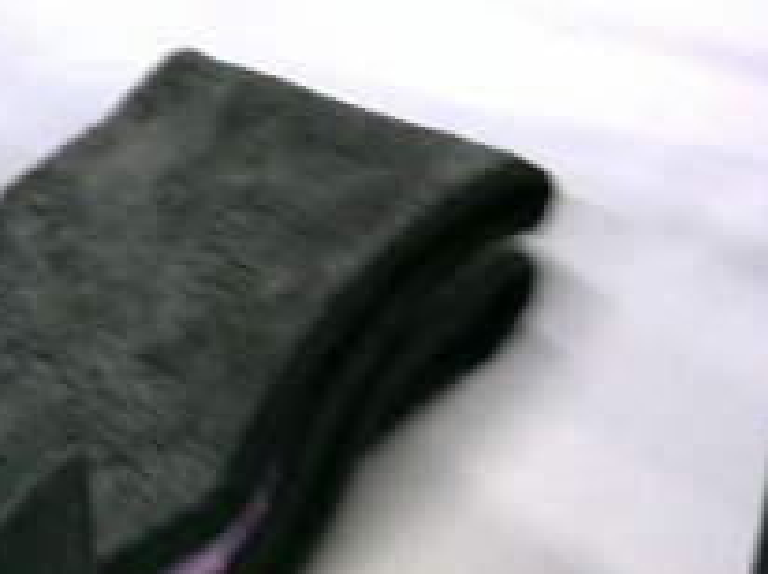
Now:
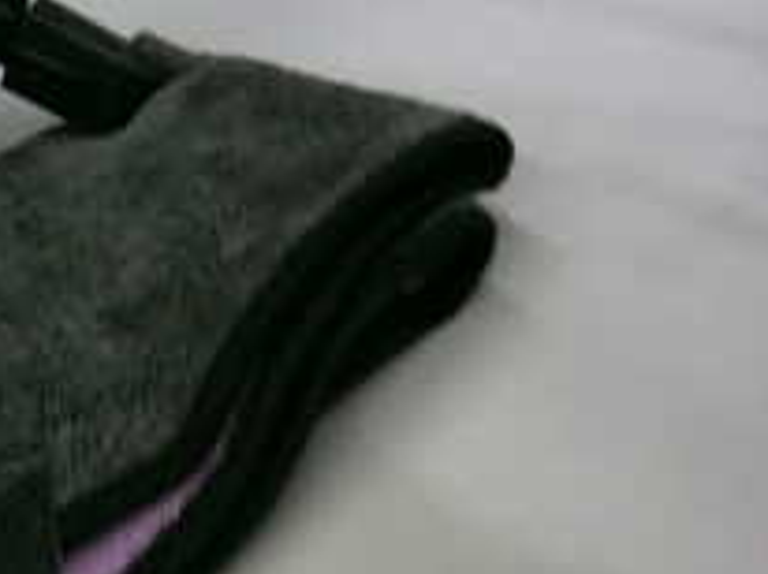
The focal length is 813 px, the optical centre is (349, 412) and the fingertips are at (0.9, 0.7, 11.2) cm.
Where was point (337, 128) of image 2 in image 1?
[375, 164]
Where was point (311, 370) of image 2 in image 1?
[354, 421]
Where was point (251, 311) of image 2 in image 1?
[294, 357]
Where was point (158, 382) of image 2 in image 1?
[199, 428]
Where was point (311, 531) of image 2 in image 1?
out of view
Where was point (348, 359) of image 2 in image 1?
[390, 408]
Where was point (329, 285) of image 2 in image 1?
[372, 332]
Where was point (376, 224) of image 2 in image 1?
[419, 269]
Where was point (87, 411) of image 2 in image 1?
[128, 457]
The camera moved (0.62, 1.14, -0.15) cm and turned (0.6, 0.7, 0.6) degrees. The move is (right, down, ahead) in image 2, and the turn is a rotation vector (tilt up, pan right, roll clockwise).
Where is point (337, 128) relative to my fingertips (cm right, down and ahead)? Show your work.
Same point in image 1: (375, 164)
Lens distortion: small
Without the rotation = (375, 164) rotated by (-0.6, -0.7, -0.6) degrees = (362, 173)
Disparity in y = 173 - 128 = 45 px
Pixels from centre = 173 - 412 = -239 px
Depth = (focal length * move down - pixels from centre * move ahead) / disparity = (813 * 1.14 - (-239) * (-0.15)) / 45 = (926.82 - 35.85) / 45 = 890.97 / 45 = 19.8 cm
Right of the camera = (x - centre x) * depth / focal length = (337 - 349) * 19.8 / 813 = -0.3 cm
Down from the camera = (y - centre y) * depth / focal length = (128 - 412) * 19.8 / 813 = -6.9 cm
Offset = (right, down, depth) - fingertips = (-0.3, -6.9, 19.8) - (0.9, 0.7, 11.2) = (-1.2, -7.6, 8.6) cm
Would the fingertips close on that exact spot? no
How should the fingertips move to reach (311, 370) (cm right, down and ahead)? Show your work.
Same point in image 1: (354, 421)
Lens distortion: small
Without the rotation = (354, 421) rotated by (-0.6, -0.7, -0.6) degrees = (344, 430)
Disparity in y = 430 - 370 = 60 px
Pixels from centre = 430 - 412 = 18 px
Depth = (focal length * move down - pixels from centre * move ahead) / disparity = (813 * 1.14 - 18 * (-0.15)) / 60 = (926.82 - (-2.7)) / 60 = 929.52 / 60 = 15.5 cm
Right of the camera = (x - centre x) * depth / focal length = (311 - 349) * 15.5 / 813 = -0.7 cm
Down from the camera = (y - centre y) * depth / focal length = (370 - 412) * 15.5 / 813 = -0.8 cm
Offset = (right, down, depth) - fingertips = (-0.7, -0.8, 15.5) - (0.9, 0.7, 11.2) = (-1.6, -1.5, 4.3) cm
Would the fingertips close on that exact spot? no
